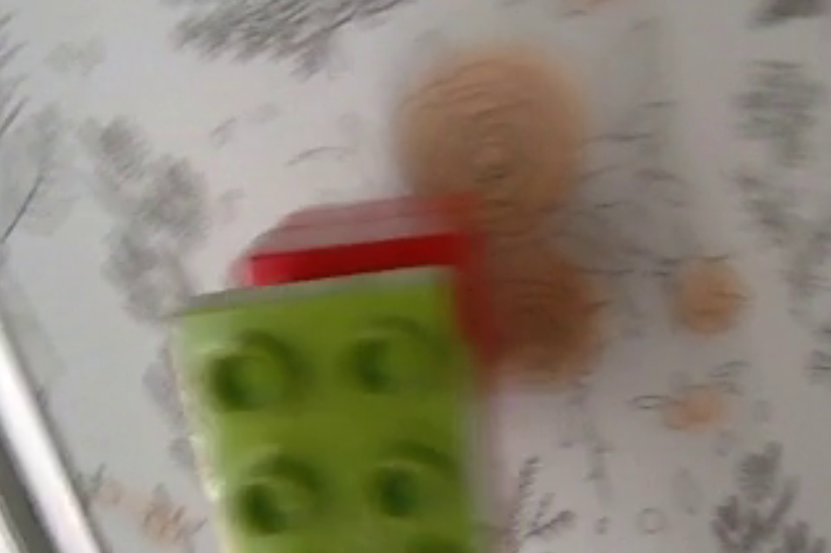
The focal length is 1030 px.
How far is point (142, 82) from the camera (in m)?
0.211
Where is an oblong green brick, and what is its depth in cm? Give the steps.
Location: (344, 499)
Edges: (223, 533), (475, 499)
Span in pixels = √((475 - 223)² + (533 - 499)²) = 254 px
Physical span ≈ 3.2 cm
Distance = focal length × physical span / span in pixels = 1030 × 3.2 / 254 = 13.0 cm
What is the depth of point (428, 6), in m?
0.210
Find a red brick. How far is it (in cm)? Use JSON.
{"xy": [365, 245], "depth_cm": 14.8}
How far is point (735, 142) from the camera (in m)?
0.222
